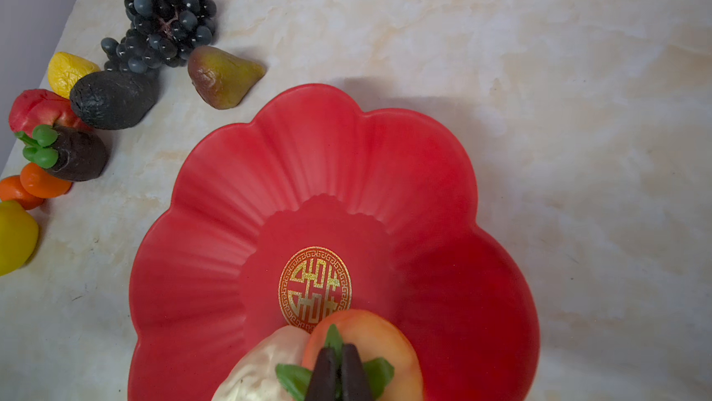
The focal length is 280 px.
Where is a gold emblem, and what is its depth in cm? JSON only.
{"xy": [314, 294], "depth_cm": 20.9}
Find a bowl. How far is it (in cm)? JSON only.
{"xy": [320, 216], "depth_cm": 22.2}
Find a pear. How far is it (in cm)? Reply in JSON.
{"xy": [223, 74], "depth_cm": 25.1}
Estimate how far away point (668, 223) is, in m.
0.150
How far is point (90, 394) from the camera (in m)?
0.266
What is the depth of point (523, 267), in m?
0.168
